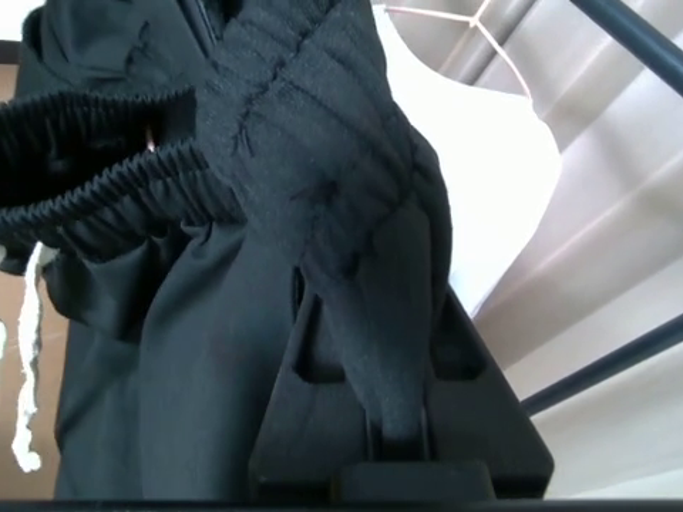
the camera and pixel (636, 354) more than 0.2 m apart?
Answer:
yes
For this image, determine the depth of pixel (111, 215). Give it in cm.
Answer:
15.4 cm
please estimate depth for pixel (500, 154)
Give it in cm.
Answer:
57.0 cm
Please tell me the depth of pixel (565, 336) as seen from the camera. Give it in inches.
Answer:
28.4 in
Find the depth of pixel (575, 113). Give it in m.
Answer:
0.646 m
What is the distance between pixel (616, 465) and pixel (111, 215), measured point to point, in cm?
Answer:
85.5 cm
